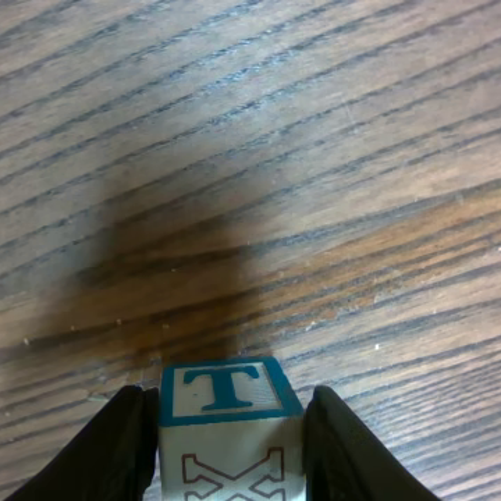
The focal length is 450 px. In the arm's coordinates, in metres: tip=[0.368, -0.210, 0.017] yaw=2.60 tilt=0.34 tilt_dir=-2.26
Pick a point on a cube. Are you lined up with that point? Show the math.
Cube: at (231, 415)
Where the gripper would land: (211, 411)
Gap right in the image ≈ 0.004 m
Gap up in the image ≈ 0.001 m
Image right, in the arm's axes = (cos(yaw), sin(yaw)) = (cos(2.60), sin(2.60)) = (-0.857, 0.516)
Image up, in the arm's axes = (-sin(yaw), cos(yaw)) = (-0.516, -0.857)
Move = gap right · image right + gap up · image up = 0.004 · (-0.857, 0.516) + 0.001 · (-0.516, -0.857) = (-0.004, 0.001) m
Target = tip + move = (0.368, -0.210) + (-0.004, 0.001) = (0.364, -0.209) m
Length of the move = √((-0.004)² + 0.001²) = 0.004 m
Lined up (within 0.02 m)? 0.004 < 0.02, so yes
